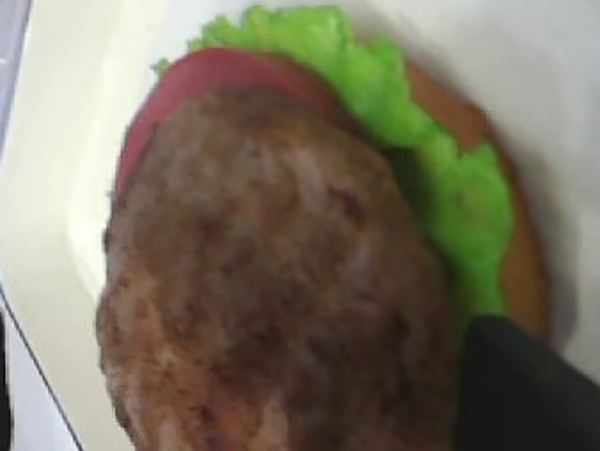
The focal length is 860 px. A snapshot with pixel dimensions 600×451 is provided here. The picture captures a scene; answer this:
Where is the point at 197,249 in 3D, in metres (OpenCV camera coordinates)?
(-0.019, 0.004, 0.157)

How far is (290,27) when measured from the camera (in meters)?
0.165

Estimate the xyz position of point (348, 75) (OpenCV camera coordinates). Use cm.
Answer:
(0.9, -2.7, 15.6)

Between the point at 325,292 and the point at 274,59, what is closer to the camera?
the point at 325,292

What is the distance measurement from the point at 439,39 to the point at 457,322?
5.5cm

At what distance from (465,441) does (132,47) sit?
0.166m

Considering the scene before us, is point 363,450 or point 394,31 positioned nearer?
point 363,450

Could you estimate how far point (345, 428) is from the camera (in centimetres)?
14.4

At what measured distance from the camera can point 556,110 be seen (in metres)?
0.148

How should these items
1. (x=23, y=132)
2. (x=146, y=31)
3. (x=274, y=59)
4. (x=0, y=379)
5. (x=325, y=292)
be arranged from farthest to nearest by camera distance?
1. (x=23, y=132)
2. (x=146, y=31)
3. (x=274, y=59)
4. (x=325, y=292)
5. (x=0, y=379)

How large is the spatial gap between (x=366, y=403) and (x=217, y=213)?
42 millimetres

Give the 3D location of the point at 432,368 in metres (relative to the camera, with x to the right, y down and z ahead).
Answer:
(0.020, 0.022, 0.137)

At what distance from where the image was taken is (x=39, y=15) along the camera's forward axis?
24.2 cm

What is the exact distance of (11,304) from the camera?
0.285 m

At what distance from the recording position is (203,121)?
157 mm

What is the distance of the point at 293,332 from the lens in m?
0.147

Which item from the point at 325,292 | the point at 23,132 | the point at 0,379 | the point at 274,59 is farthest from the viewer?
the point at 23,132

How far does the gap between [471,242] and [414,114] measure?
2.3cm

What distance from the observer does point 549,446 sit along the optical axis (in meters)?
0.097

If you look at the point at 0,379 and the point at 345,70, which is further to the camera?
the point at 345,70

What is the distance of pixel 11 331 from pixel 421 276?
19.2cm

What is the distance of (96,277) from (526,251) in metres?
0.178

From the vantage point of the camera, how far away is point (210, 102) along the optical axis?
15.9cm
